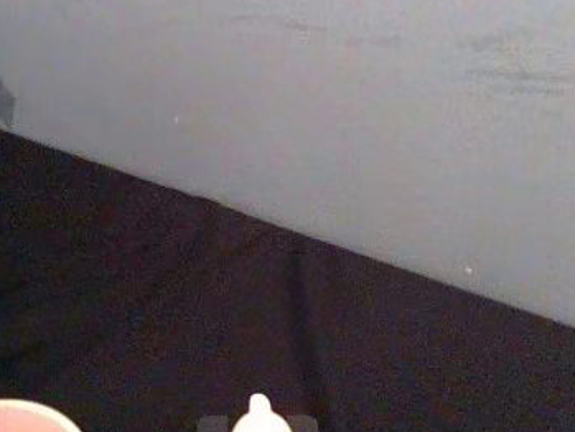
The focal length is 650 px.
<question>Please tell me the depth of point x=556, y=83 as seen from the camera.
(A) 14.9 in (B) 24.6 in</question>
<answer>(A) 14.9 in</answer>
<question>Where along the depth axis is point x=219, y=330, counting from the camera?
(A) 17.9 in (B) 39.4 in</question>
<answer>(A) 17.9 in</answer>
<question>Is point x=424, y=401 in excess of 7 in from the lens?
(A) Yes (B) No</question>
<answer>(A) Yes</answer>
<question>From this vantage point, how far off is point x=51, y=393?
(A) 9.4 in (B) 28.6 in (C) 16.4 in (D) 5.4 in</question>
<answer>(C) 16.4 in</answer>
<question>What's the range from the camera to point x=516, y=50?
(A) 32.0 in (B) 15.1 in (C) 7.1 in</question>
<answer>(B) 15.1 in</answer>
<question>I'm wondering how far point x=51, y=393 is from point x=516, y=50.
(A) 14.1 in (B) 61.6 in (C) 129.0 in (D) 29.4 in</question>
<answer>(A) 14.1 in</answer>
